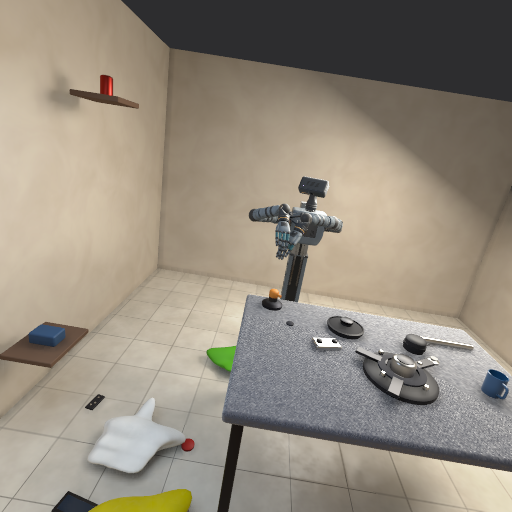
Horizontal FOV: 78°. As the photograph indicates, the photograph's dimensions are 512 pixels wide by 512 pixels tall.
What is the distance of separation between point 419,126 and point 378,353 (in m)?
2.69

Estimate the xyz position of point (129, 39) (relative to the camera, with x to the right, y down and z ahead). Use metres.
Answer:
(-0.936, -1.603, 2.329)

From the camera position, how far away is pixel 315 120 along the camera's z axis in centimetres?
322.6

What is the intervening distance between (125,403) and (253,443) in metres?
0.79

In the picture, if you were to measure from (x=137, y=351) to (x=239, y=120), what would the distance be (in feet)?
7.94

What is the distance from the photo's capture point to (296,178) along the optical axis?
11.207 feet

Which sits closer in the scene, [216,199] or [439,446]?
[439,446]

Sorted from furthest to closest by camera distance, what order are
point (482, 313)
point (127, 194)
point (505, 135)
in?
1. point (482, 313)
2. point (505, 135)
3. point (127, 194)

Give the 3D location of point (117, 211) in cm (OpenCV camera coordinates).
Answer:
(-113.8, -36.6, 258.6)

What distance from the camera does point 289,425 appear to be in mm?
1050

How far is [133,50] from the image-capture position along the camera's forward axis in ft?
7.92

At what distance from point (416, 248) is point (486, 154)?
1.15 m

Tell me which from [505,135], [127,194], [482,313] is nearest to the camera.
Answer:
[127,194]

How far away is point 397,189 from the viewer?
3.38 m

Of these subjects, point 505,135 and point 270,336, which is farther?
point 505,135

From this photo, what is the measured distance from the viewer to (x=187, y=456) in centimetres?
162.6

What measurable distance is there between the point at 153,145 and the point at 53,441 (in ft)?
8.30

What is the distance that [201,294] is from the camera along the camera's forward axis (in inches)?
132.53

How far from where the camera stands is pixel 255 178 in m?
3.44

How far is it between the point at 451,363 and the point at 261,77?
2.94m

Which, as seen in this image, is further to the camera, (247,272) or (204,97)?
(247,272)

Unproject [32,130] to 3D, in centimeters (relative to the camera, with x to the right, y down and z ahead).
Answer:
(-110.8, -62.2, 156.0)

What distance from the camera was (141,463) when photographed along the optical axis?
4.873ft
